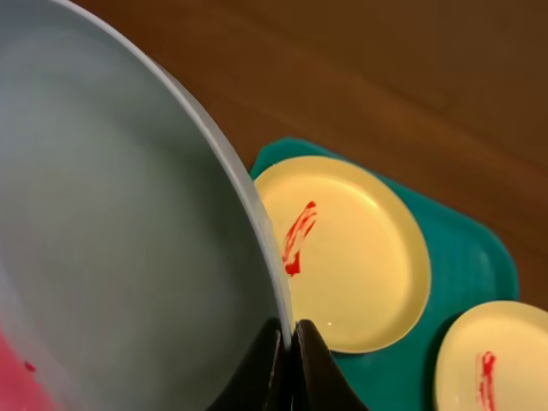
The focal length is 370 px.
Operator: Tell me how far into the scene the light-blue plate located at x=86, y=251 sits, measured from the camera. I need it in mm. No need to be exact.
Robot: Somewhere near 143 millimetres.
Operator: If I'm looking through this camera, how far away is the surface at x=501, y=164? I need it in mm. No need to be exact.
Robot: 526 millimetres or so.
Operator: How far does the surface at x=58, y=162 lie from the point of view of this shot? I need it in mm. No need to be exact.
Robot: Roughly 138 millimetres from the viewpoint.
Operator: Where along the depth axis is the surface at x=284, y=232, counting from the camera? I need it in mm. No need to be exact.
Robot: About 342 millimetres from the camera.
Operator: Which is nearer to us in this shot, the surface at x=346, y=87 or the surface at x=156, y=202?
Robot: The surface at x=156, y=202, I think.
Operator: How far from the camera would you say the surface at x=376, y=331 is? I need it in mm. No need to be exact.
Robot: I'd estimate 318 millimetres.
Operator: How far is the surface at x=82, y=343 from where the picture was taken? I need it in mm. No need to be exact.
Robot: Approximately 149 millimetres.
